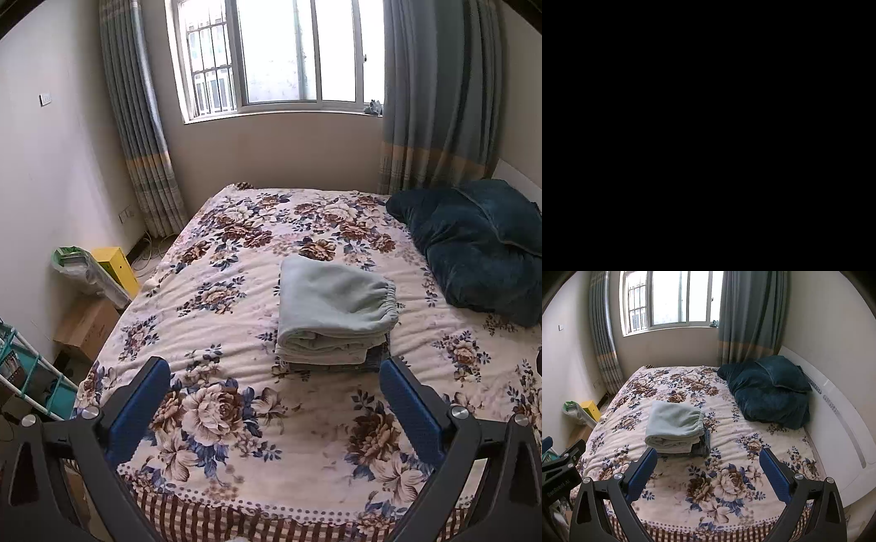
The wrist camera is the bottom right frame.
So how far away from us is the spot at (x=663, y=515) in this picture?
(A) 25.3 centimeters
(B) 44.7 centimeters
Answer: B
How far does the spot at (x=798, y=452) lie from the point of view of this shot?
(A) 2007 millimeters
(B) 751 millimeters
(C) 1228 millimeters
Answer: B
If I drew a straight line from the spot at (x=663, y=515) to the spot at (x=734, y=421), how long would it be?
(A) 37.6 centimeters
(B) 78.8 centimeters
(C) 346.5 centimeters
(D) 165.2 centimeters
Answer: B
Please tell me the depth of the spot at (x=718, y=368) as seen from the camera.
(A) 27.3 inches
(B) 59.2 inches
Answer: B
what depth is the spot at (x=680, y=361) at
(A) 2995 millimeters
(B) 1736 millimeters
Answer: B
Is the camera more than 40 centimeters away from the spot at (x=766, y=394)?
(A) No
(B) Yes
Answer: B
